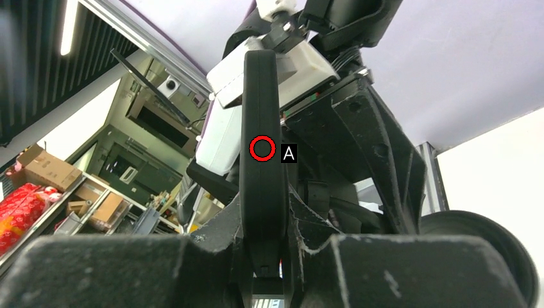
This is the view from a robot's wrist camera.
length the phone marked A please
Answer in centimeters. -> 8.6 cm.
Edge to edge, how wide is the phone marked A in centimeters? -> 1.4 cm.
